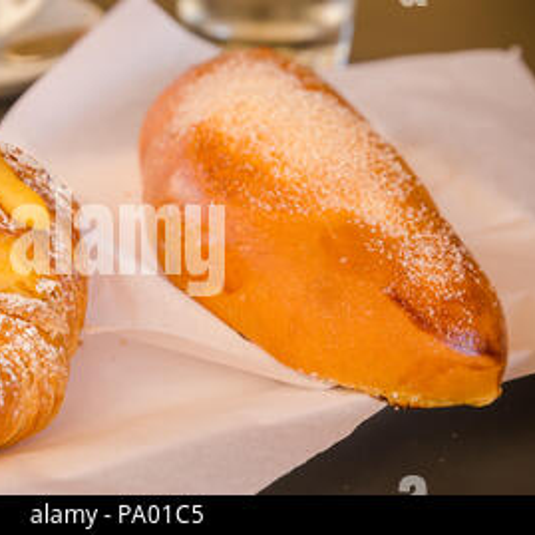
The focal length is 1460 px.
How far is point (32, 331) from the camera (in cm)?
42.8
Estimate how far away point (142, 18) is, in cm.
60.6
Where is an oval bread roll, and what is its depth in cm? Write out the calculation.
Position in the image: (323, 233)
Edge pixels: (179, 78), (482, 404)
Apparent span = sqrt((482 - 179)^2 + (404 - 78)^2) = 445 px
Physical span: about 14.1 cm
Depth = focal length * physical span / apparent span = 1460 * 14.1 / 445 = 46.3 cm
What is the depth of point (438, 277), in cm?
44.5
